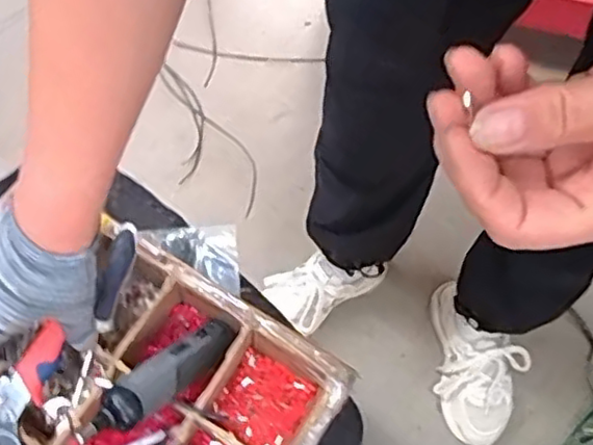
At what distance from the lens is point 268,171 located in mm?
1196

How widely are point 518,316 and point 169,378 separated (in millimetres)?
580

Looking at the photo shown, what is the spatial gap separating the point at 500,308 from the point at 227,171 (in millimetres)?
500

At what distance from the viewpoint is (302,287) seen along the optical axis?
101.4 cm

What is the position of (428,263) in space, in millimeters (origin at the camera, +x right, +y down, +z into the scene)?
(209, 70, 1135)

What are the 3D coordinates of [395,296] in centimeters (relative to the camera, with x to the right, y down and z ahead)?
(15.7, 12.4, 112.6)

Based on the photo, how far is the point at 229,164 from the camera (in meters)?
1.178

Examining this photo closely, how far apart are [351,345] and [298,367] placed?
553 millimetres

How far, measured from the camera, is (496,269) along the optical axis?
94.5cm

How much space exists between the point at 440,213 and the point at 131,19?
871mm

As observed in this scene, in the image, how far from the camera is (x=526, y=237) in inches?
10.14

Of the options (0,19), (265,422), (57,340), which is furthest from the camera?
(0,19)

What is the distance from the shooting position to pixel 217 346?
0.552 metres

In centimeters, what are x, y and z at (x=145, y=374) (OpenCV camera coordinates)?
(-11.1, 11.2, 47.8)

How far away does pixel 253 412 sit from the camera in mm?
577

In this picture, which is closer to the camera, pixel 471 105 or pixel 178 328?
pixel 471 105

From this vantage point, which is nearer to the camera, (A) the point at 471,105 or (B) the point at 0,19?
(A) the point at 471,105

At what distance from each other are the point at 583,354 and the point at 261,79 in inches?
27.48

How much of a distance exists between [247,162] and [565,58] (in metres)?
0.543

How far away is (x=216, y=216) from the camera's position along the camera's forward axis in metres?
1.133

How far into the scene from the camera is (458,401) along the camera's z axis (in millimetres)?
1017

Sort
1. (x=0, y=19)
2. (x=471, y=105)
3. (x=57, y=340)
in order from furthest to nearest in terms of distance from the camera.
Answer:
(x=0, y=19) > (x=57, y=340) > (x=471, y=105)
